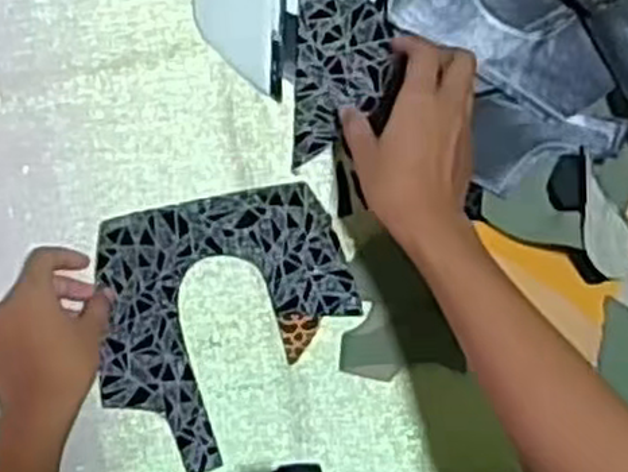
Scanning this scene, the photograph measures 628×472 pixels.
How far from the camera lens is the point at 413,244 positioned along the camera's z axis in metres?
0.574

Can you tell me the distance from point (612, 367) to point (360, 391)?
0.181 m

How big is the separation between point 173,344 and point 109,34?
0.222 m

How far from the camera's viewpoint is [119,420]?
65.8 cm

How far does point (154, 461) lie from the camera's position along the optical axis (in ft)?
2.161

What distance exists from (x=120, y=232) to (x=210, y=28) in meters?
0.157

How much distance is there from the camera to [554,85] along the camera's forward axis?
67.8cm

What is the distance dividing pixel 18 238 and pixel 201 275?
0.131 m

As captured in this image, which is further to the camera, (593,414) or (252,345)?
(252,345)

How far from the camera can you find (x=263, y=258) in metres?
0.679

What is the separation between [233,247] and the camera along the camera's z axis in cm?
67.5

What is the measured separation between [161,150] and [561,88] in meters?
0.274

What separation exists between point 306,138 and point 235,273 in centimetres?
10.7

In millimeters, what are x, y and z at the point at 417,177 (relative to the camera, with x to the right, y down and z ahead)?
(61, -34, 594)

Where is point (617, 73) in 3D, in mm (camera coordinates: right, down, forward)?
(201, -107, 681)

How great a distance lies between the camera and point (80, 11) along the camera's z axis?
68.0 centimetres

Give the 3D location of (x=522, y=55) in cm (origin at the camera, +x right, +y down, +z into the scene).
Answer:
(13.8, -11.9, 67.8)

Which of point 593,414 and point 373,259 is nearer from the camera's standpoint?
point 593,414

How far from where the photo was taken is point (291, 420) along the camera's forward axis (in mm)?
675

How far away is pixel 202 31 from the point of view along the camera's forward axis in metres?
0.689
